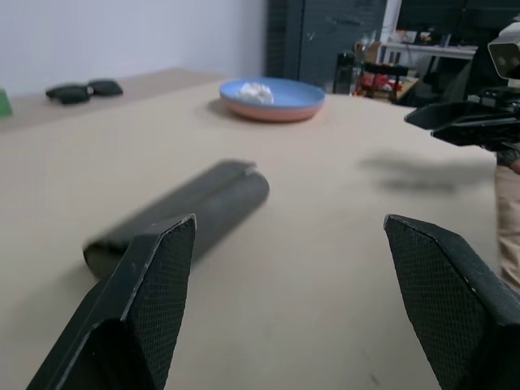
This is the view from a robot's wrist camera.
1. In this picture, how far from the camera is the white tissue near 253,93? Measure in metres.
0.511 metres
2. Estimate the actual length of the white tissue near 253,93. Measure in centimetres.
5.6 centimetres
